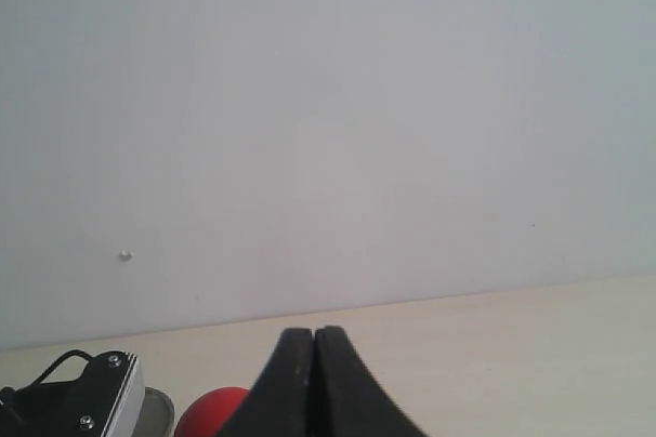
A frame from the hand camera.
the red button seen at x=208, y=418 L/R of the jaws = left
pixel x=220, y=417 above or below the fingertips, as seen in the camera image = below
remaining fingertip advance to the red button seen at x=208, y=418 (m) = 0.245
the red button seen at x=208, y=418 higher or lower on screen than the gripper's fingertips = lower
